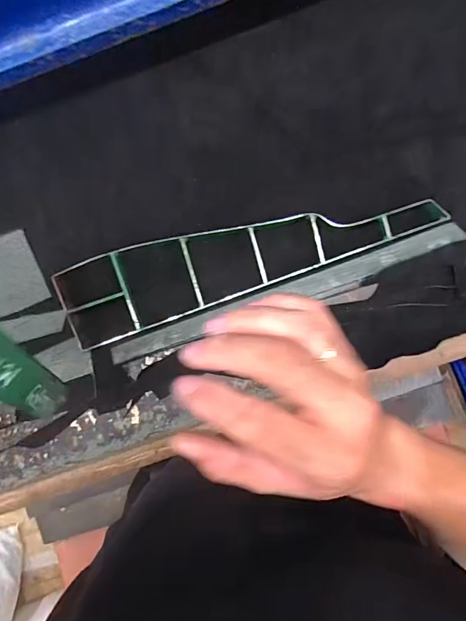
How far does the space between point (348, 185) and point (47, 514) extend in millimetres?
1620

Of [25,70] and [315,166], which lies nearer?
[25,70]

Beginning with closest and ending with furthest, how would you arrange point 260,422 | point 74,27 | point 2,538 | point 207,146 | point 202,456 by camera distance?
point 260,422, point 202,456, point 74,27, point 207,146, point 2,538

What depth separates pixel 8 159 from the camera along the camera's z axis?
0.512 meters

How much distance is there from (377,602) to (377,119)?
1.701 ft

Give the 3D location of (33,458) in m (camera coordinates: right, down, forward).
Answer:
(-0.279, 0.207, 0.542)

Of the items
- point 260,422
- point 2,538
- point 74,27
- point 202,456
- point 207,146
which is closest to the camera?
point 260,422

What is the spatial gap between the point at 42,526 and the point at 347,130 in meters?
1.703

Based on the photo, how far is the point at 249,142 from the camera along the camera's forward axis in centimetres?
49.6

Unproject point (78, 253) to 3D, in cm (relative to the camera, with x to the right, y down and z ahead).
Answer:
(-20.6, -7.6, 51.8)

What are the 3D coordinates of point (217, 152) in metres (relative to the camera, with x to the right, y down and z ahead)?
(-0.019, -0.200, 0.491)

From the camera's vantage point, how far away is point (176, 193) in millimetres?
494

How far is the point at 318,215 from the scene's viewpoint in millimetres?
467

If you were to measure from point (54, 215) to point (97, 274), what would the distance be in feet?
0.319

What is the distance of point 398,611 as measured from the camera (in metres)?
0.176

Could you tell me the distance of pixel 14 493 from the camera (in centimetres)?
52.6

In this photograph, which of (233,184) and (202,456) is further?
(233,184)

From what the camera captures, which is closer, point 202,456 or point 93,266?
point 202,456

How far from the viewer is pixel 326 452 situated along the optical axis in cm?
17.9

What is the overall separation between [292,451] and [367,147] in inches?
18.10

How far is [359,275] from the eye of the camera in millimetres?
497

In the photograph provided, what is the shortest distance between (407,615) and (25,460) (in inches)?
20.70

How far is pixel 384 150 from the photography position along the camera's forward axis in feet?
1.682
